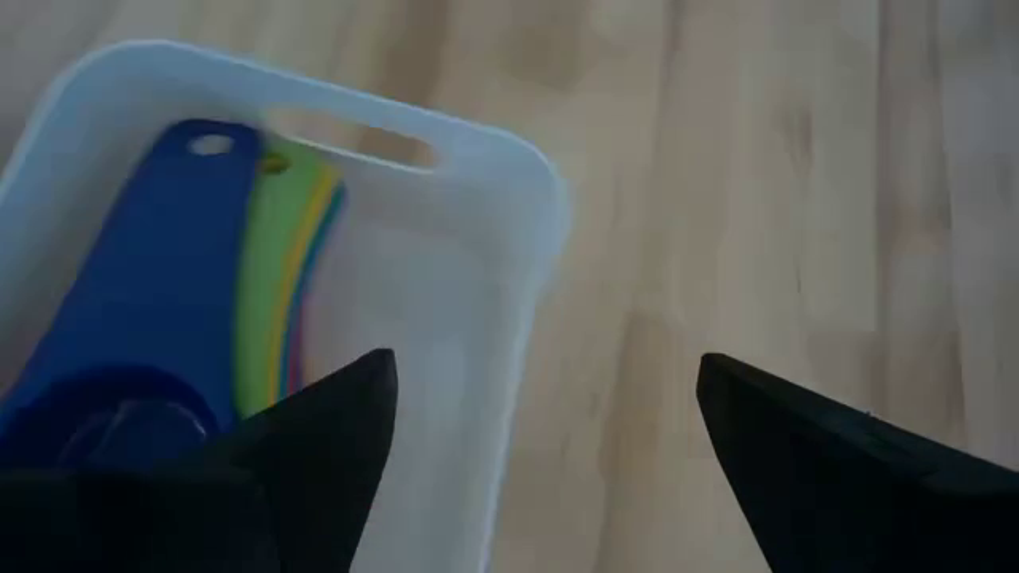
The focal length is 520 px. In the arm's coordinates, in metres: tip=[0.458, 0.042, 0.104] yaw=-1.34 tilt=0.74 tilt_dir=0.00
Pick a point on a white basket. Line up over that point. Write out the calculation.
White basket: at (440, 253)
Where the gripper would land: (487, 432)
Gap right in the picture ~ -0.022 m
Gap up in the picture ~ 0.071 m
Picture right, in the arm's axes = (cos(yaw), sin(yaw)) = (cos(-1.34), sin(-1.34)) = (0.229, -0.973)
Picture up, in the arm's axes = (-sin(yaw), cos(yaw)) = (0.973, 0.229)
Move = gap right * picture right + gap up * picture up = -0.022 * (0.229, -0.973) + 0.071 * (0.973, 0.229) = (0.064, 0.038) m
Target = tip + move = (0.458, 0.042) + (0.064, 0.038) = (0.522, 0.080) m
Length of the move = sqrt(0.064**2 + 0.038**2) = 0.074 m
Lined up to begin with (within 0.02 m)? 0.074 >= 0.02, so no
